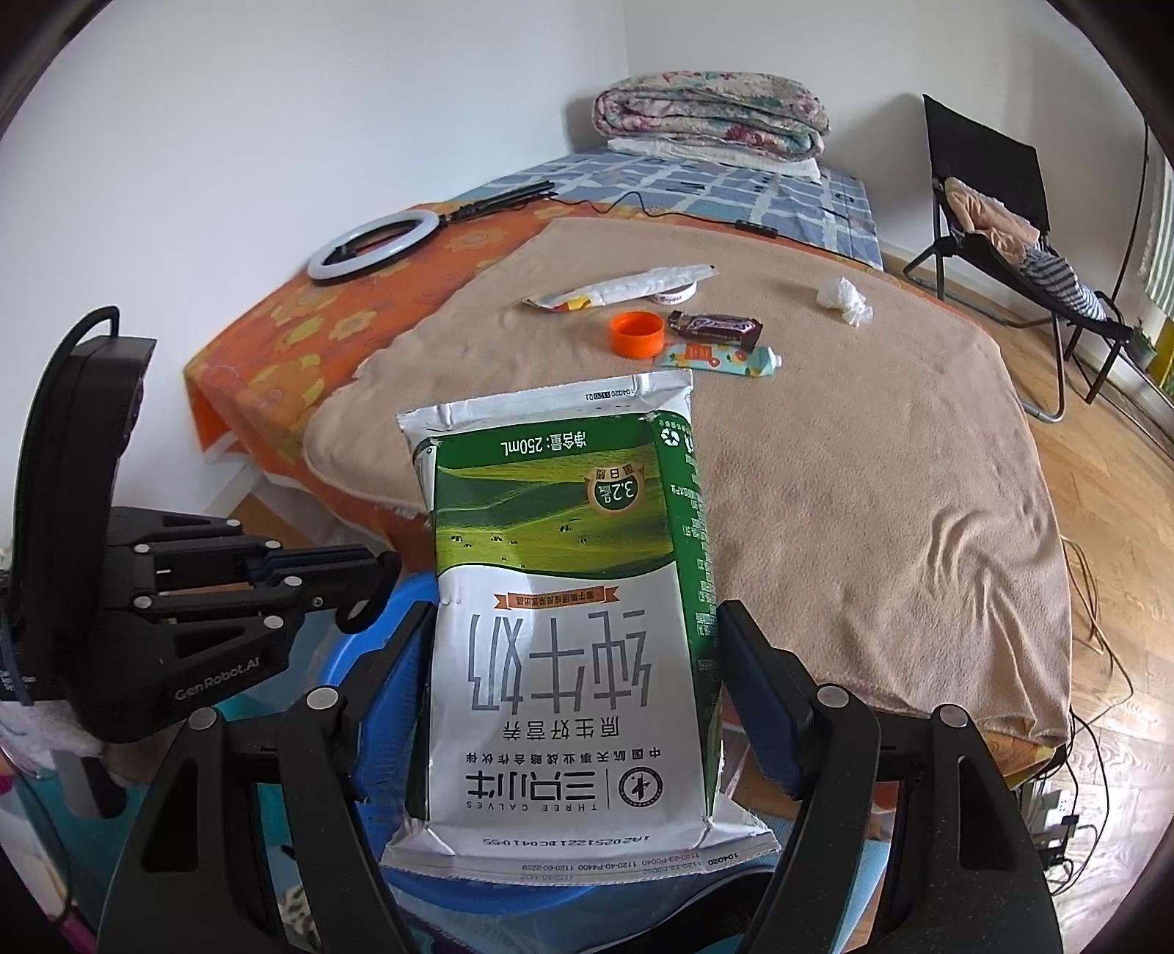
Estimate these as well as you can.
Prompt: To get the blue basket at x=385, y=743 over to the orange cap at x=637, y=332, would it have to go right or left in the image?
Response: Right

Prompt: Would getting the orange cap at x=637, y=332 to the blue basket at x=385, y=743 involve moving it closer to the camera or farther from the camera?
Response: Closer

Prompt: In this gripper camera view, is the orange cap at x=637, y=332 too wide to fit between fingers that open to 8.2 centimetres? Return a boolean.
Response: False

Prompt: Which way does the blue basket at x=385, y=743 have to go in the picture to reach the orange cap at x=637, y=332? Up or down?
Response: Up

